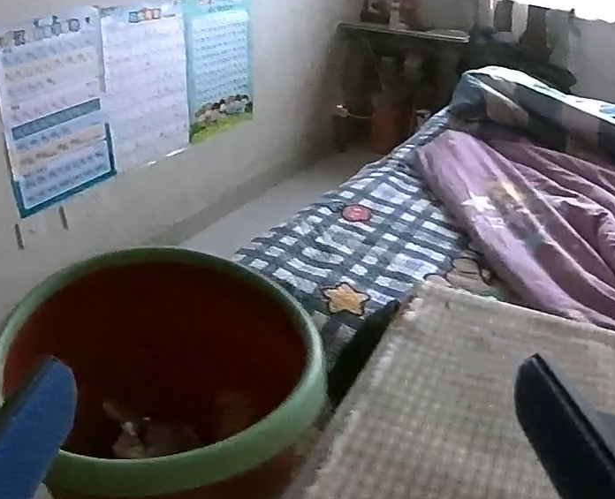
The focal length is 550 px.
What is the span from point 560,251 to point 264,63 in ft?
5.233

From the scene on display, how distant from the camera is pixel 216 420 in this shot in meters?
0.478

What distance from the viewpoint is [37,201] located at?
1.518 metres

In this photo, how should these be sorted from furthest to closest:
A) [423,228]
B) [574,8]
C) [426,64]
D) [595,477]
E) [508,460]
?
1. [426,64]
2. [574,8]
3. [423,228]
4. [508,460]
5. [595,477]

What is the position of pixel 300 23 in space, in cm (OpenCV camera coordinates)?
(-2.9, -106.1, 240.7)

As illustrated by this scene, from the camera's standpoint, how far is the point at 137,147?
5.958ft

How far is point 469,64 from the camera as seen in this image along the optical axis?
8.360 ft

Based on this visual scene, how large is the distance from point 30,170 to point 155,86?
555 millimetres

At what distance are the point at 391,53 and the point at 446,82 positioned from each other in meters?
0.356

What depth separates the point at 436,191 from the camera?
1.482 meters

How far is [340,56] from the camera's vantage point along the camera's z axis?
9.239 feet

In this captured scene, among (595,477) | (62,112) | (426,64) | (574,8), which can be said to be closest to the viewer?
(595,477)

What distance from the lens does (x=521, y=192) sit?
1396 mm

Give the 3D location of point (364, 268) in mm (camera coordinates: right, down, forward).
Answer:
(120, 41, 1147)

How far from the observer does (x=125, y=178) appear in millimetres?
1809

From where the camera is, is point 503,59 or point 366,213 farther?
point 503,59

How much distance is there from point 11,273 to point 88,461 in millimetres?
1478

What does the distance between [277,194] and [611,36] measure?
192.6 cm

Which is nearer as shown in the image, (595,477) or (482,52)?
(595,477)

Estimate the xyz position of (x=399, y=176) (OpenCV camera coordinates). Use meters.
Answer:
(0.271, -0.214, 1.574)

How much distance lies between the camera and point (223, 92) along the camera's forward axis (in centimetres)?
211.8

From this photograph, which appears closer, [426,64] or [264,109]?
[264,109]

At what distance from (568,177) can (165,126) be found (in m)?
1.380
